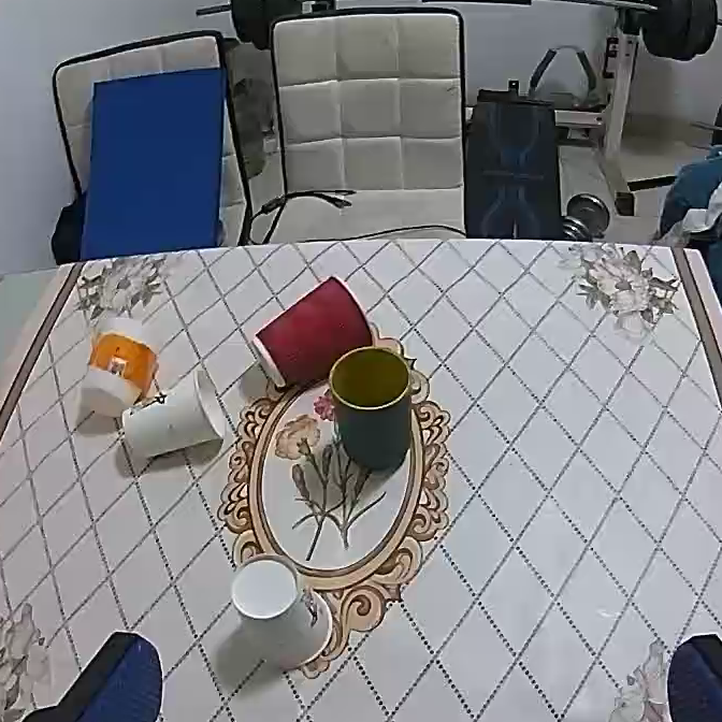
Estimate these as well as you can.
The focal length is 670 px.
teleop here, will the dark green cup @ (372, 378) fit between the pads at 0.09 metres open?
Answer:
Yes.
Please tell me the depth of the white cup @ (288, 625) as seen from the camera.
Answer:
47.3 centimetres.
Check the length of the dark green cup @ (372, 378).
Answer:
11.5 centimetres.
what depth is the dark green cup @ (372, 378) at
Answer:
58.4 centimetres.
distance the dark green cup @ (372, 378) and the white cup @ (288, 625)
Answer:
23.0 centimetres.
